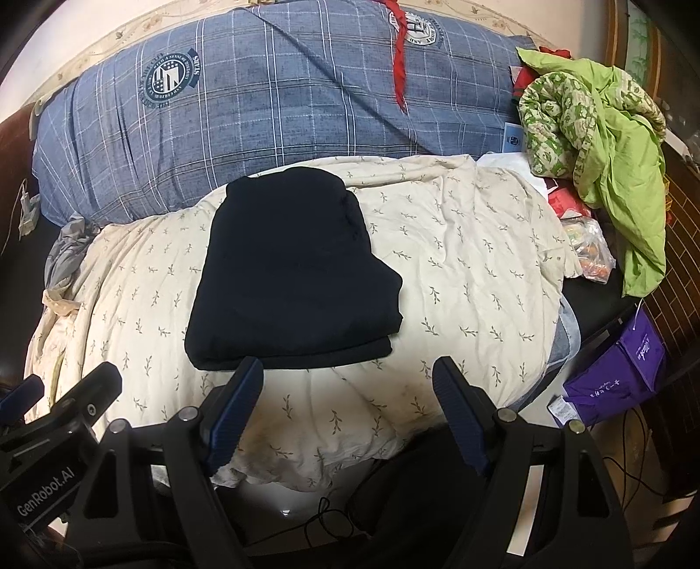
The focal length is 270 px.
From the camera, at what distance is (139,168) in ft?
1.420

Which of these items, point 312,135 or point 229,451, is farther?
point 312,135

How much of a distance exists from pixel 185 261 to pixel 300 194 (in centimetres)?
22.0

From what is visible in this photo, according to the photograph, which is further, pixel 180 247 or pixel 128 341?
pixel 180 247

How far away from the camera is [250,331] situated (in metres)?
0.246

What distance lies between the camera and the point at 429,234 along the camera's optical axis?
0.415 meters

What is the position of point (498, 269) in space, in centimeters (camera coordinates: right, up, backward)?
(23.8, 2.9, -37.3)

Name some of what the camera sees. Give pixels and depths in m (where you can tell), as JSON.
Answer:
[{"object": "quilt", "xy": [460, 272], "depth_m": 0.357}, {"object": "purple bag", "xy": [621, 377]}, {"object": "snack bag", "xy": [591, 254]}]

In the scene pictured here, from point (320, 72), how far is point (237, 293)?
503mm

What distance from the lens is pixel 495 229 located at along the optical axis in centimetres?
42.0

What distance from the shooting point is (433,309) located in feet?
1.089

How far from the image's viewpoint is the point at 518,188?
0.440 metres

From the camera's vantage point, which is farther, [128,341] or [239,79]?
[239,79]

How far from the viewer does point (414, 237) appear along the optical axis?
0.400m

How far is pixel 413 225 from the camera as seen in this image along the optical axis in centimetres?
42.6

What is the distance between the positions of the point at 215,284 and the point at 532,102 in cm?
73.8

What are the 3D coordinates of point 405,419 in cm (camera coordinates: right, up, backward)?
(6.4, -14.2, -26.3)

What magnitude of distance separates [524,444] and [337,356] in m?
0.235
